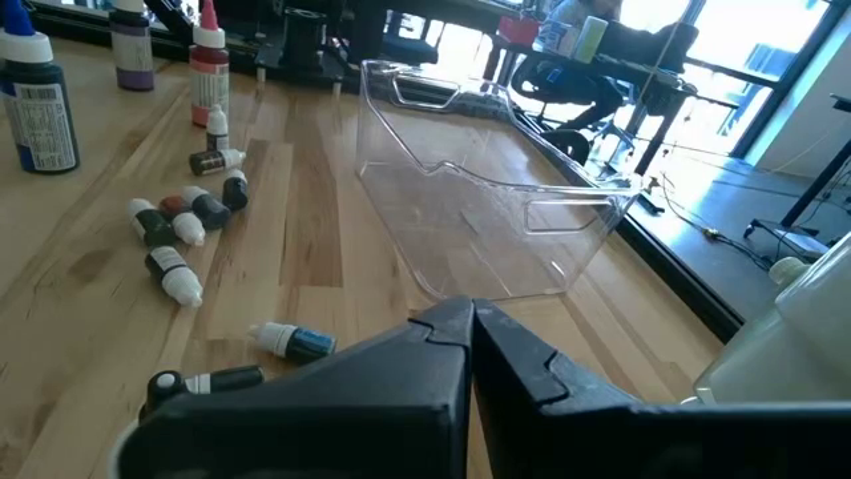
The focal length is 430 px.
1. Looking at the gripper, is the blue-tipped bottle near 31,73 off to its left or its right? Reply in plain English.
That's left.
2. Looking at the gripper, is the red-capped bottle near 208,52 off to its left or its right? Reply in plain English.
That's left.
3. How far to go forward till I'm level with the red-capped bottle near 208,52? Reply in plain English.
The red-capped bottle near 208,52 is 35.4 centimeters ahead.
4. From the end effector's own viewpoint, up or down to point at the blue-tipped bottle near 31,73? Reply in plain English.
It's up.
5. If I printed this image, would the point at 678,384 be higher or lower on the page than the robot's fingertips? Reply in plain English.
The point at 678,384 is lower in the image.
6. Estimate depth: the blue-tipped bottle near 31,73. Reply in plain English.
The blue-tipped bottle near 31,73 sits about 28.4 centimeters away.
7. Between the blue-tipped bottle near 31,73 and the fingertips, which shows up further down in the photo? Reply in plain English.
The fingertips are further down in the photo.
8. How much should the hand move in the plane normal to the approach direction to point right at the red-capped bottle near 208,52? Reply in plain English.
It's 23.0 centimeters left and 8.0 centimeters up.
